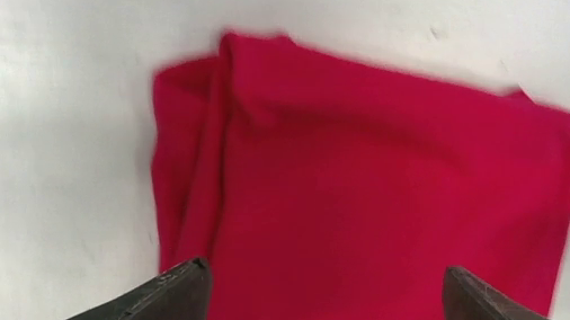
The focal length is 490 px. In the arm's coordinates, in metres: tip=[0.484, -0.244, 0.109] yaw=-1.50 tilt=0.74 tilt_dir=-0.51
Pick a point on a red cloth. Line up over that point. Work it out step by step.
Red cloth: pixel (354, 176)
Going straight down, the gripper lands at: (245, 207)
Error right in the image ≈ 0.056 m
Error up in the image ≈ 0.010 m
Image right, in the arm's axes = (cos(yaw), sin(yaw)) = (cos(-1.50), sin(-1.50)) = (0.071, -0.997)
Image up, in the arm's axes = (-sin(yaw), cos(yaw)) = (0.997, 0.071)
Move = error right × image right + error up × image up = 0.056 × (0.071, -0.997) + 0.010 × (0.997, 0.071) = (0.014, -0.055) m
New position = tip + move = (0.484, -0.244) + (0.014, -0.055) = (0.498, -0.299) m
Length of the move = √(0.014² + (-0.055)²) = 0.057 m
Lined up before the move (within 0.02 m)? 0.057 ≥ 0.02, so no
